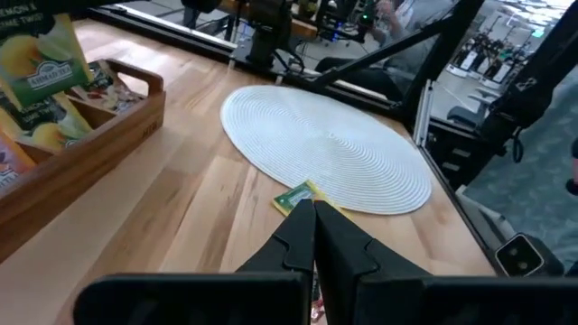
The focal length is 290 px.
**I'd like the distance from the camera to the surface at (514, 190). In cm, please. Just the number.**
207.9

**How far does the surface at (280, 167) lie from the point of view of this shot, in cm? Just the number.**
37.9

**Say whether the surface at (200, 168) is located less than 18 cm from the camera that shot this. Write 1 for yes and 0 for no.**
0

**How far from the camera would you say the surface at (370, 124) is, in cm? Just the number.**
60.6

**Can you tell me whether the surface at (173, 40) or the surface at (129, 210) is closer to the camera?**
surface at (129, 210)

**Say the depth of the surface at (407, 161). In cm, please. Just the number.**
51.3

